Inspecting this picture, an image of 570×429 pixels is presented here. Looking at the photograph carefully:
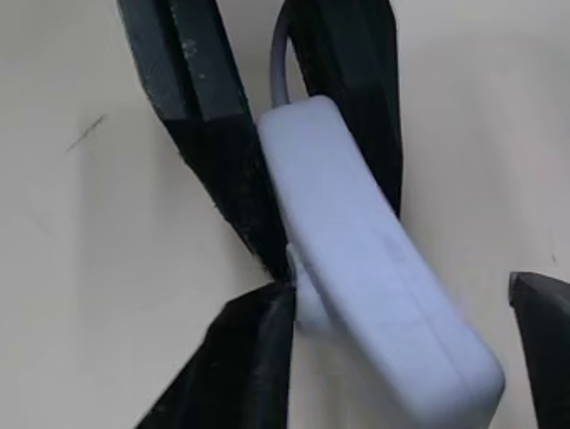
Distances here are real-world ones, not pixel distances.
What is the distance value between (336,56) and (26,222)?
0.358 feet

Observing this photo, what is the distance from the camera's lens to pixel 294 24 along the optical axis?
138 millimetres

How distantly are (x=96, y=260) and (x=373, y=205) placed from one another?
0.10 meters

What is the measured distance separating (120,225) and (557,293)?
0.423 ft

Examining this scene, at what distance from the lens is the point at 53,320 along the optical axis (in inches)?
6.73

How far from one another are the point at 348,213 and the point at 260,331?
2.5cm

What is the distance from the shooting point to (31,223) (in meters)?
0.19

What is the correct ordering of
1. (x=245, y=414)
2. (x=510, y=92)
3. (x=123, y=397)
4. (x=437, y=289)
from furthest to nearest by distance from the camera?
1. (x=510, y=92)
2. (x=123, y=397)
3. (x=437, y=289)
4. (x=245, y=414)

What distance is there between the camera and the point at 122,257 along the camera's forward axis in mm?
179

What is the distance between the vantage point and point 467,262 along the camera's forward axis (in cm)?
17.4

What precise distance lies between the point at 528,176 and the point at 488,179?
0.48 inches

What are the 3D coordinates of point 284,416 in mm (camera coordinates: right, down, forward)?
(0, 24, 79)

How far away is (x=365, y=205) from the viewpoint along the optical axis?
96 mm

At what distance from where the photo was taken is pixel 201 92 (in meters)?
0.11

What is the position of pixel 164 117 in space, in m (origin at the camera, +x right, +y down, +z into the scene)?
(-0.019, -0.015, 0.108)

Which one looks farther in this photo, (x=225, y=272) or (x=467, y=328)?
(x=225, y=272)

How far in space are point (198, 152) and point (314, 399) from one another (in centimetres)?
7.6

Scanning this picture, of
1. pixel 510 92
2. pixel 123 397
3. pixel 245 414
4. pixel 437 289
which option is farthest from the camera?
pixel 510 92

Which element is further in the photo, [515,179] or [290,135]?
[515,179]

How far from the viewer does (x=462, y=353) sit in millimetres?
83

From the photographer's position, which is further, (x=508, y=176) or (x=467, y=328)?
(x=508, y=176)

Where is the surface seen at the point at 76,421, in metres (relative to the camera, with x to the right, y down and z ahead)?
(-0.048, 0.048, 0.157)

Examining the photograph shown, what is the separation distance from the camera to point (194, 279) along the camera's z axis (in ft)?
0.57
